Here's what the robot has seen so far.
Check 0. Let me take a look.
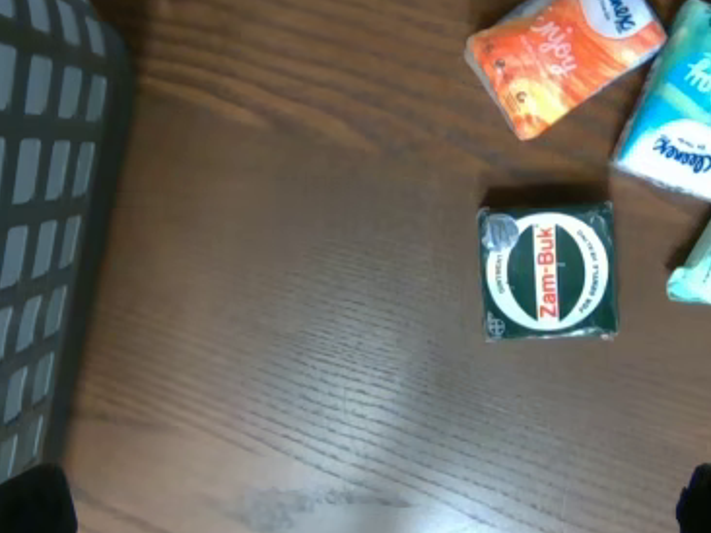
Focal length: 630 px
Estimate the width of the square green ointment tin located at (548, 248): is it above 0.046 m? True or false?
True
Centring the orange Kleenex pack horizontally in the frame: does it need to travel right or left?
left
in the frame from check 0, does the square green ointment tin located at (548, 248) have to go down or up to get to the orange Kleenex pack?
up
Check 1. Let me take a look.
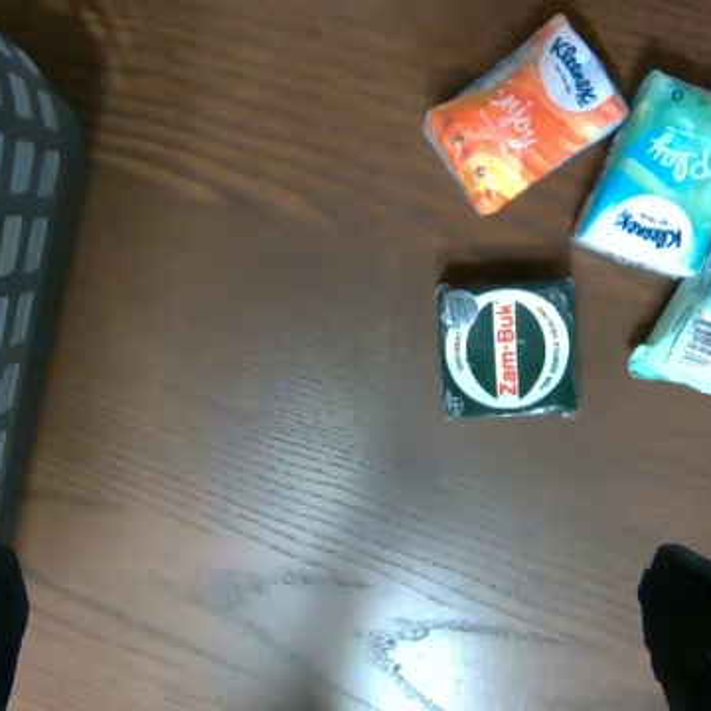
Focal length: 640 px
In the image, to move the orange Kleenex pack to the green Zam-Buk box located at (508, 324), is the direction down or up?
down
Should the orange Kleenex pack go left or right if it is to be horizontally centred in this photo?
left
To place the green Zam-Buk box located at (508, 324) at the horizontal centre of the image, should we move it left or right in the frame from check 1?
left
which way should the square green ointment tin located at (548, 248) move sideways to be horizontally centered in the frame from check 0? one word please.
left
